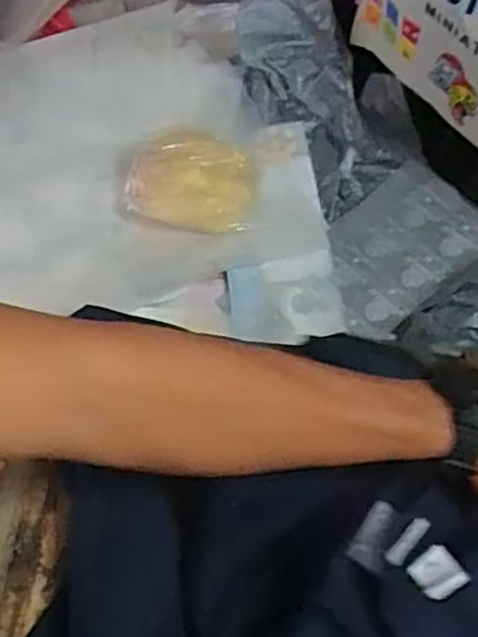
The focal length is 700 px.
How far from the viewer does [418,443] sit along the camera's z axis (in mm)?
415

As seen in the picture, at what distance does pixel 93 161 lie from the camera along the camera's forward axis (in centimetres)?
85.6

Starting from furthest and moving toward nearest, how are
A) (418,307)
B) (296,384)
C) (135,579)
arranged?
(418,307) > (135,579) > (296,384)

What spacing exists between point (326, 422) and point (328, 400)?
0.47 inches

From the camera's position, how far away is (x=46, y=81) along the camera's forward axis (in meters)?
0.899

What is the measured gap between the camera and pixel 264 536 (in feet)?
1.777

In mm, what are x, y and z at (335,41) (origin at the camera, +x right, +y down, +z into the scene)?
(111, -322, 796)

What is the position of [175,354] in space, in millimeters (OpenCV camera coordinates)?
(-32, 18, 344)

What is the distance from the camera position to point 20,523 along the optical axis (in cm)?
61.1

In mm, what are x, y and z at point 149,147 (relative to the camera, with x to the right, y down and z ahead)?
(-109, -208, 829)

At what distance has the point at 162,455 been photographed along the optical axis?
344mm

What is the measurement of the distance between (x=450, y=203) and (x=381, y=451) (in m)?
0.459

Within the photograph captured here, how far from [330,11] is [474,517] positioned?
57.3 cm

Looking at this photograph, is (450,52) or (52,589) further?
(450,52)

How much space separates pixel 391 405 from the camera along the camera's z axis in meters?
0.407

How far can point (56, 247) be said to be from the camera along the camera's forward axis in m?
0.845

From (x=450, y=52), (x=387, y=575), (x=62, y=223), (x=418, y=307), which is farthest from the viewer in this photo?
(x=62, y=223)

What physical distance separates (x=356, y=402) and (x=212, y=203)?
44.4 cm

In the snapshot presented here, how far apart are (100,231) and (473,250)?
422 mm

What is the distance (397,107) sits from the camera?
80.2 centimetres

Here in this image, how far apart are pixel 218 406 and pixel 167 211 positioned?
18.86 inches

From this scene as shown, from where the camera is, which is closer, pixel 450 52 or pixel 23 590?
pixel 23 590

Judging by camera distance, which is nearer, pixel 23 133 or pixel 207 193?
pixel 207 193
